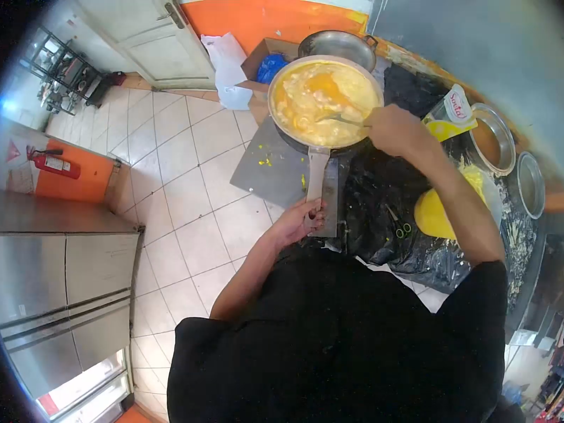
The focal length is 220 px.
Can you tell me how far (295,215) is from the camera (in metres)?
0.45

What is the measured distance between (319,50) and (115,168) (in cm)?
199.8

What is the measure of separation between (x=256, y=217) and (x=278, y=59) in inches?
41.41

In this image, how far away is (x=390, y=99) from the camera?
67.4 cm

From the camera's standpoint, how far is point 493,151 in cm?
56.9

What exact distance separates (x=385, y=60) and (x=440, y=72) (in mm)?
268

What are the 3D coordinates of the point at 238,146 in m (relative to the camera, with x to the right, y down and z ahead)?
(-0.340, -0.488, 1.576)

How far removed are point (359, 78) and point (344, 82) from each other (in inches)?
1.80

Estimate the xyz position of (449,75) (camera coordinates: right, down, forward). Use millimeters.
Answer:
(718, -629, 603)

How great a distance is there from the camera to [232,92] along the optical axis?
4.373 feet

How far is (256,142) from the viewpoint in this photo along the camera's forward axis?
72.9cm

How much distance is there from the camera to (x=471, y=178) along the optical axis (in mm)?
429

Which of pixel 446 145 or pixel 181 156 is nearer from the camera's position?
pixel 446 145

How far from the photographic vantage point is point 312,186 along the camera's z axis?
488mm

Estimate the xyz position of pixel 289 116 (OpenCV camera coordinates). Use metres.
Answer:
(0.015, -0.248, 0.526)

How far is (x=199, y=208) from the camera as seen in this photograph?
1566 millimetres

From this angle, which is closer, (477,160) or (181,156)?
(477,160)

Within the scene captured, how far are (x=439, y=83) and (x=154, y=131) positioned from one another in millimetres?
2043

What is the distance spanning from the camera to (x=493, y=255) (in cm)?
19.7

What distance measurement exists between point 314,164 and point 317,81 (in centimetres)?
25.1
